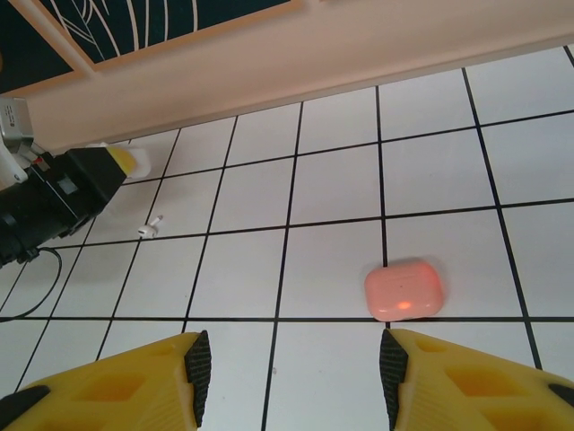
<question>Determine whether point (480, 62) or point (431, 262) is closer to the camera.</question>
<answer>Point (431, 262), it seems.</answer>
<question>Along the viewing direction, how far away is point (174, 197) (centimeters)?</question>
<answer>Somewhere near 46.9 centimetres.</answer>
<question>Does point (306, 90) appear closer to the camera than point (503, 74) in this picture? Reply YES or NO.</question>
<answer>NO.</answer>
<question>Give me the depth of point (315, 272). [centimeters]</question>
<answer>The depth is 33.9 centimetres.</answer>
